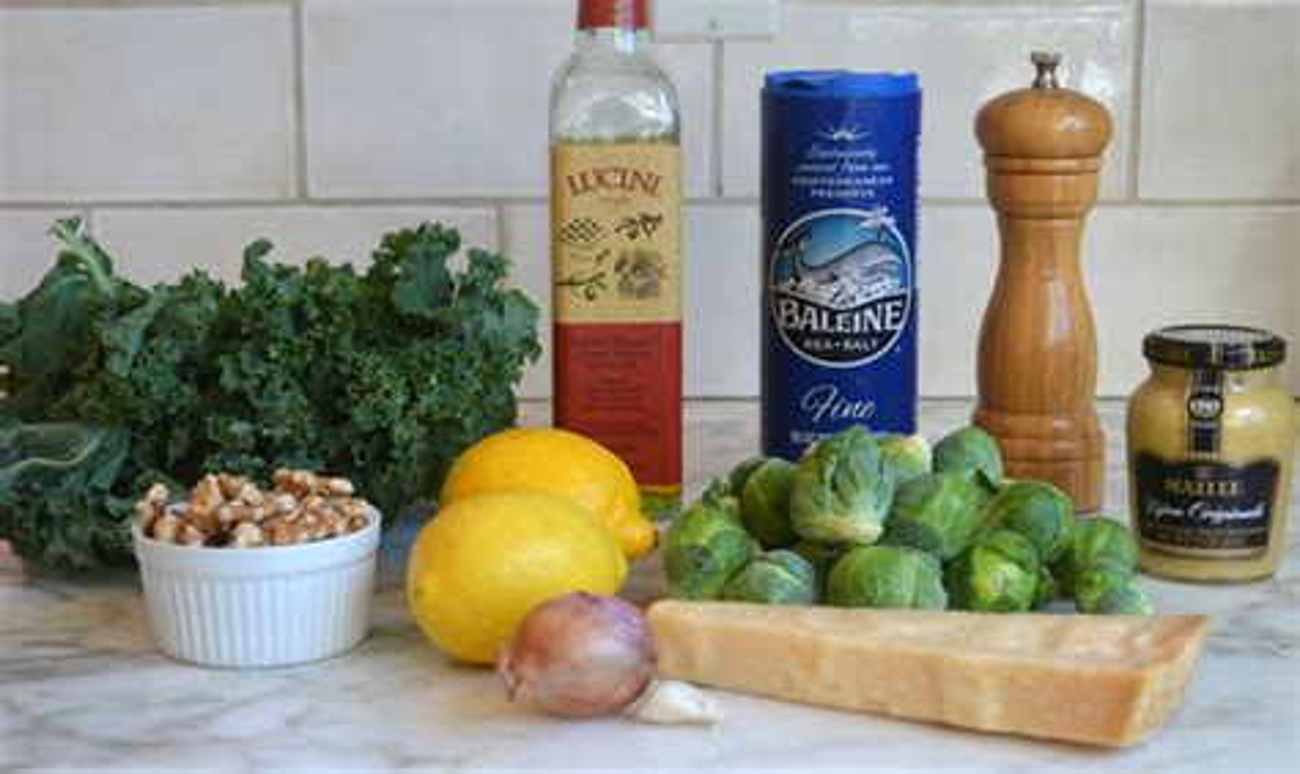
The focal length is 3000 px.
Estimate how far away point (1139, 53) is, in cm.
153.1
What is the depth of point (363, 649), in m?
1.149
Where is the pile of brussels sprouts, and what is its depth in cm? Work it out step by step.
Location: (900, 531)
Endpoints: (676, 525), (1136, 547)
Apparent size = √((1136 - 676)² + (547 - 525)²) = 461 px
Physical size ≈ 17.6 cm
Depth = focal length × physical size / apparent size = 3000 × 17.6 / 461 = 114.5 cm
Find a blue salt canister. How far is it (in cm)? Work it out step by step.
Location: (837, 256)
Endpoints: (829, 435), (843, 72)
Apparent size = √((843 - 829)² + (435 - 72)²) = 363 px
Physical size ≈ 15.5 cm
Depth = focal length × physical size / apparent size = 3000 × 15.5 / 363 = 128.1 cm
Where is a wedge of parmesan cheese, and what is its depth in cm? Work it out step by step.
Location: (944, 662)
Endpoints: (659, 640), (1186, 679)
Apparent size = √((1186 - 659)² + (679 - 640)²) = 528 px
Physical size ≈ 18.6 cm
Depth = focal length × physical size / apparent size = 3000 × 18.6 / 528 = 105.7 cm
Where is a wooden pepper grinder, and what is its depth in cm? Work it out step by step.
Location: (1040, 284)
Endpoints: (1040, 53), (1079, 509)
Apparent size = √((1079 - 1040)² + (509 - 53)²) = 458 px
Physical size ≈ 20.2 cm
Depth = focal length × physical size / apparent size = 3000 × 20.2 / 458 = 132.3 cm
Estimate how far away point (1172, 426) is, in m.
1.213
